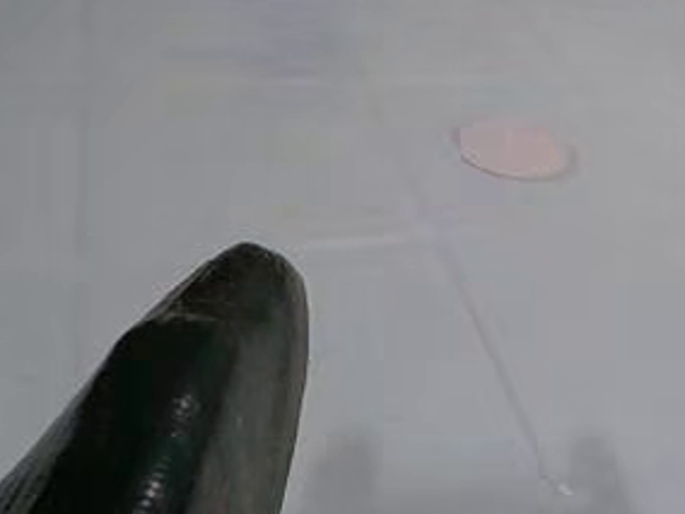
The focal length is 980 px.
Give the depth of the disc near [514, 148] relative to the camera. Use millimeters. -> ~382 mm
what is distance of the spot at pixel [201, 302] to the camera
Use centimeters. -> ~8.7 cm
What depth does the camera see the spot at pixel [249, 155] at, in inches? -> ~13.4 in
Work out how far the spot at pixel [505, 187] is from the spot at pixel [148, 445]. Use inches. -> ~11.7 in
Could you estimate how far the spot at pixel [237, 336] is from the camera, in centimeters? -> ~8.2 cm
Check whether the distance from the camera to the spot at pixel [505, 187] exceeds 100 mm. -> Yes
